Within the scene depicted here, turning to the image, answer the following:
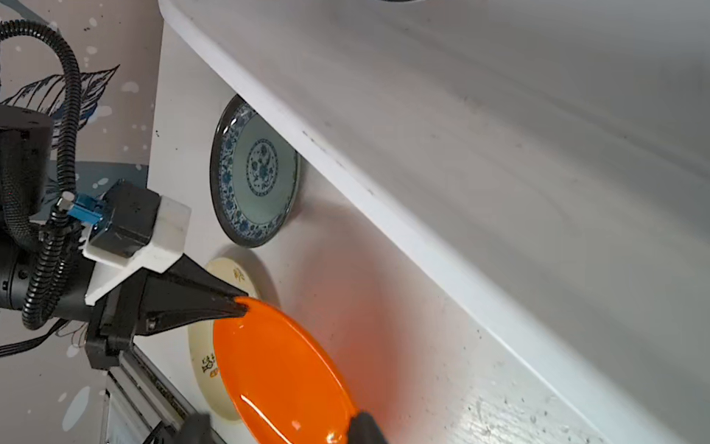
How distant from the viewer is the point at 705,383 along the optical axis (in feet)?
0.52

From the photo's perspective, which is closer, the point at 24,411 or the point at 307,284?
the point at 307,284

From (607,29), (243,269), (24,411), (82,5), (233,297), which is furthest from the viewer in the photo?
(24,411)

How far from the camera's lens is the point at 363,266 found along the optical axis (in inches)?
15.90

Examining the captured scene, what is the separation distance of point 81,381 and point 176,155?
391mm

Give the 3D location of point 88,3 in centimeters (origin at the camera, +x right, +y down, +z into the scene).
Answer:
(-38.7, -29.6, 63.9)

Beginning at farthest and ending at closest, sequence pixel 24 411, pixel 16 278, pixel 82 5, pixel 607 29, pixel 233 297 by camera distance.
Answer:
pixel 24 411, pixel 82 5, pixel 233 297, pixel 16 278, pixel 607 29

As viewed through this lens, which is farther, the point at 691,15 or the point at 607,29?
the point at 607,29

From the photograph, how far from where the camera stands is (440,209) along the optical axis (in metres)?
0.20

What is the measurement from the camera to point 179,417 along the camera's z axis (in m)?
0.62

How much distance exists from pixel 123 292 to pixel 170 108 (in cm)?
39.3

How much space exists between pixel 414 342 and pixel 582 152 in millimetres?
164

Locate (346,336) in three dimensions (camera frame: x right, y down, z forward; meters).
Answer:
(-0.011, 0.084, 0.418)

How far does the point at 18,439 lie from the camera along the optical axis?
704 mm

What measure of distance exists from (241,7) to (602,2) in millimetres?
239

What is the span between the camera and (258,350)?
37.8 cm

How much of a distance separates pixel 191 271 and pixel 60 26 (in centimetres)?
50.1

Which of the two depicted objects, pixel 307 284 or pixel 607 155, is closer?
pixel 607 155

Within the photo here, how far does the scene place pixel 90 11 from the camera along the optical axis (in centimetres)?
64.4

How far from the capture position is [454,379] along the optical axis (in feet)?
1.16

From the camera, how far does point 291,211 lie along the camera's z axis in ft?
1.51

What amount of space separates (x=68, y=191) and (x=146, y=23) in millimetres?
542

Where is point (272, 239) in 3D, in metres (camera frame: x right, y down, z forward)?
(-0.083, 0.014, 0.484)
